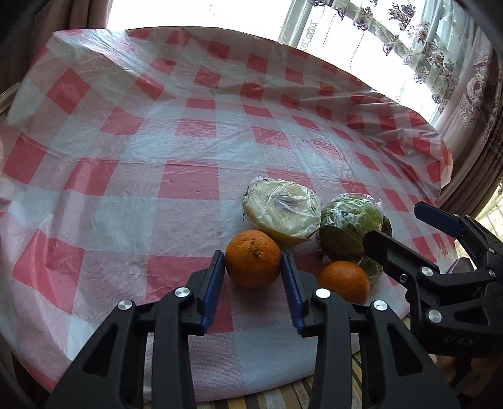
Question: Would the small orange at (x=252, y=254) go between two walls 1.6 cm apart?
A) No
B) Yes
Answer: A) No

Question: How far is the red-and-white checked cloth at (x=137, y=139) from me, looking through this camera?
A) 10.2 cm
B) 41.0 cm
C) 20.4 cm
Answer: C) 20.4 cm

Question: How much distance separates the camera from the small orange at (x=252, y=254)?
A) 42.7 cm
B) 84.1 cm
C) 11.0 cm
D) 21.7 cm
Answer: C) 11.0 cm

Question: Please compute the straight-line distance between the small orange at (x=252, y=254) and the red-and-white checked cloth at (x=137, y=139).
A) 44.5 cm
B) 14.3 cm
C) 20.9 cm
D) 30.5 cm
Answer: C) 20.9 cm

